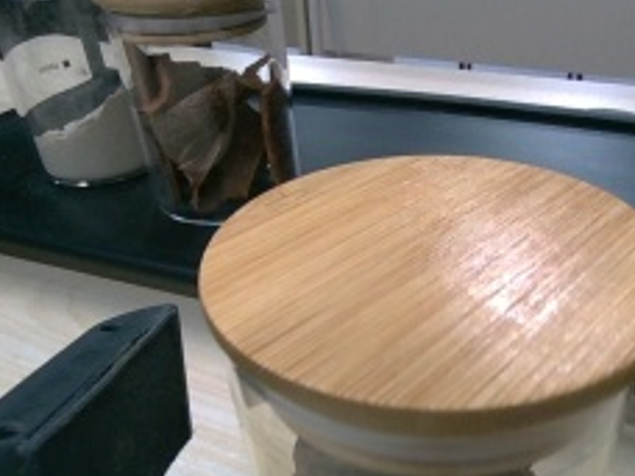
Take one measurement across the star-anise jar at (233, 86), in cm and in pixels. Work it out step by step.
Physical span ≈ 5.6 cm
Edge pixels: (138, 101), (287, 78)
Span in the image = √((287 − 138)² + (101 − 78)²) = 151 px
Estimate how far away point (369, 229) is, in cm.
9.2
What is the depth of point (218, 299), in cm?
7.8
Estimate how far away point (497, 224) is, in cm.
9.2
